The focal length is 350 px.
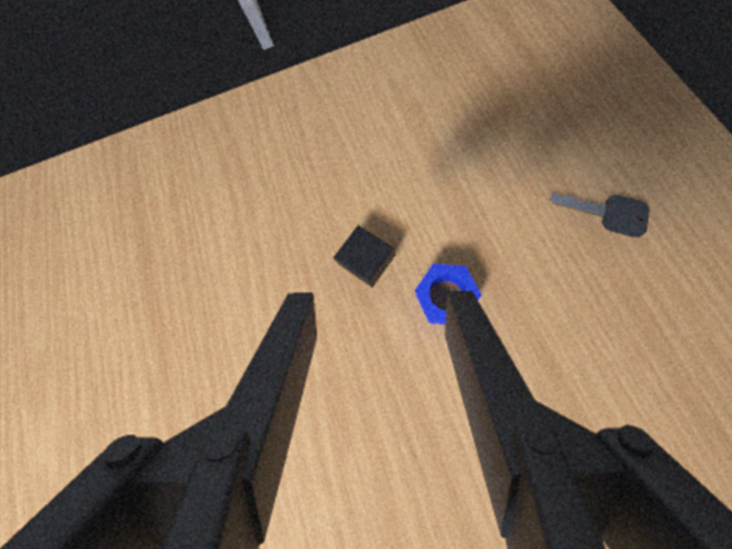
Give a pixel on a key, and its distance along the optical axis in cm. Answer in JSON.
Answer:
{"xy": [612, 212], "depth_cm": 20.6}

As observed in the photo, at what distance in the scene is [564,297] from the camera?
20.3 centimetres

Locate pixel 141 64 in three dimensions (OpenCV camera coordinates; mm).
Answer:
(-844, -812, 1339)

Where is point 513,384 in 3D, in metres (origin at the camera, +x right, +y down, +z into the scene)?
(0.030, 0.021, 0.070)

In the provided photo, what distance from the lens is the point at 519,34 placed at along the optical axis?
0.824 ft

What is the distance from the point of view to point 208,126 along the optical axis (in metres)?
0.275

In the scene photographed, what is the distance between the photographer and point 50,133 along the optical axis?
1.315 meters

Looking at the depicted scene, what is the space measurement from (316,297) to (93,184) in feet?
0.654

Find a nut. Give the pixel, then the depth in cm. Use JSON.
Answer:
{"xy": [444, 276], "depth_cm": 20.3}

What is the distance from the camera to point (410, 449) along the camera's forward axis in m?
0.199

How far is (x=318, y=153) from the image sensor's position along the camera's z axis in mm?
253

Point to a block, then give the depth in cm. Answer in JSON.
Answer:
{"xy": [364, 255], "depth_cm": 21.0}

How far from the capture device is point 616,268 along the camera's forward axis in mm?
201

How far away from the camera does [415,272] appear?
0.724ft
